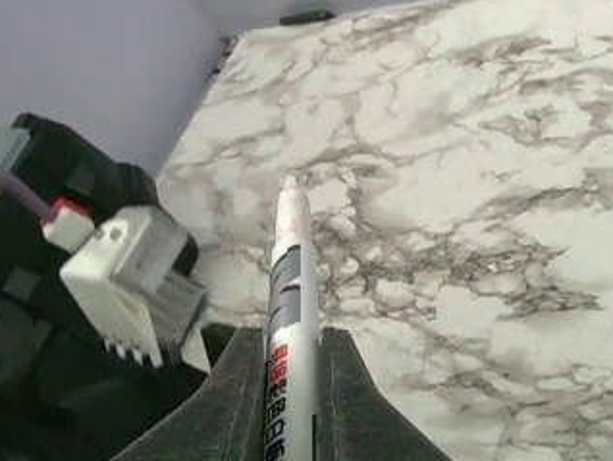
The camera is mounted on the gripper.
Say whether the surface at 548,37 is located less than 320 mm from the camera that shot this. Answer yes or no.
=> no
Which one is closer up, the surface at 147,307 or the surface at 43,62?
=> the surface at 147,307
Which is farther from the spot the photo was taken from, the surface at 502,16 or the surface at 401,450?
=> the surface at 502,16
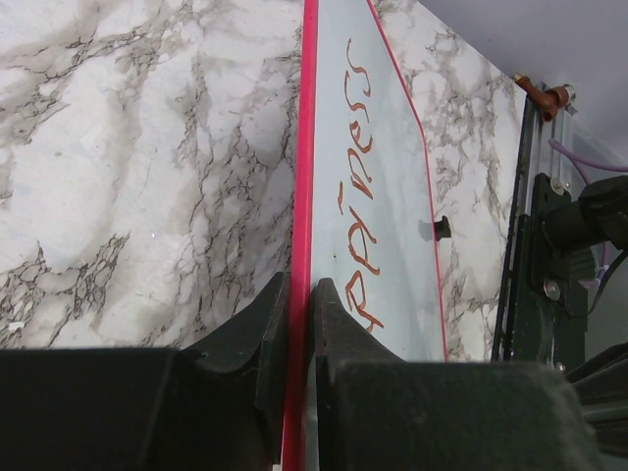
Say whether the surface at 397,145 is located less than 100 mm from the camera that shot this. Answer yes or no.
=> no
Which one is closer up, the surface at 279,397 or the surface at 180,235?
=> the surface at 279,397
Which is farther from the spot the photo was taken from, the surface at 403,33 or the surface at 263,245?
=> the surface at 403,33
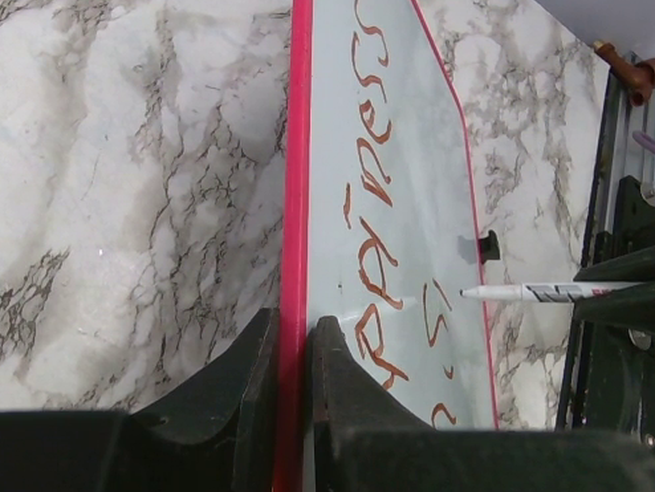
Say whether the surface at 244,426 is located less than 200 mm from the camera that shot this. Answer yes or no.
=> yes
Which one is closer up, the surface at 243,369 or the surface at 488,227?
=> the surface at 243,369
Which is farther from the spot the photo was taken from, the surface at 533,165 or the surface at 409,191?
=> the surface at 533,165
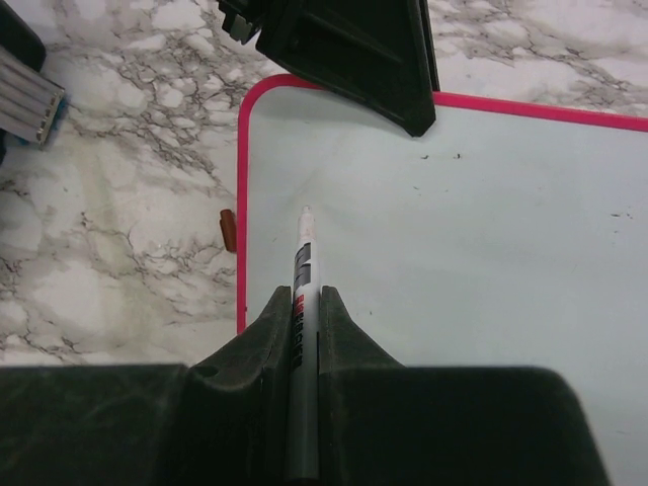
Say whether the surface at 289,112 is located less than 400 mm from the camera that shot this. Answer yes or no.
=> yes
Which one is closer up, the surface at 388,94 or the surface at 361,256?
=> the surface at 388,94
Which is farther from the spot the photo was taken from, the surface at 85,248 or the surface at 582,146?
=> the surface at 85,248
